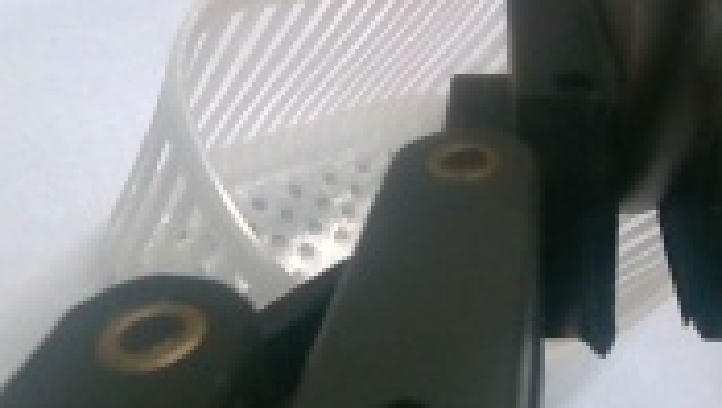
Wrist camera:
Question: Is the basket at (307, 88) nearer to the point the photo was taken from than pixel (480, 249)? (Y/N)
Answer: N

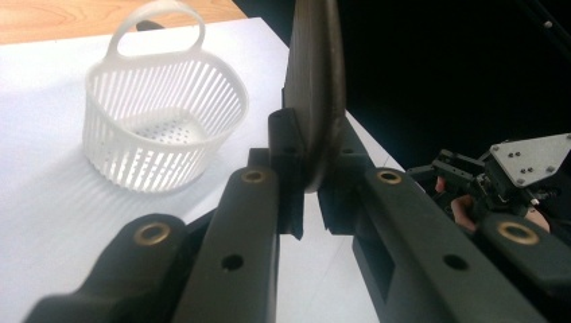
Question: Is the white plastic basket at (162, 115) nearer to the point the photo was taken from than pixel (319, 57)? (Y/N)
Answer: N

